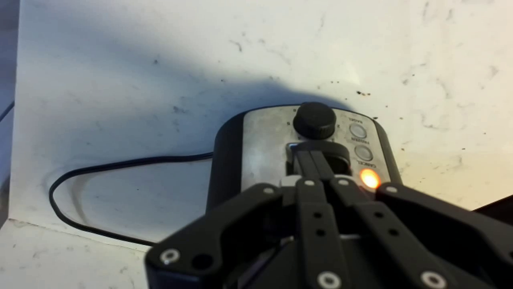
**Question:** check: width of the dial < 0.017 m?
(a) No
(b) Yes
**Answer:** a

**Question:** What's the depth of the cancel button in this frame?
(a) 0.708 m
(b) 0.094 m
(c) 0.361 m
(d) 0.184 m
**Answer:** d

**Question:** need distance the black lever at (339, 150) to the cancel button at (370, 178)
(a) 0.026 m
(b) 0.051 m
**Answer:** a

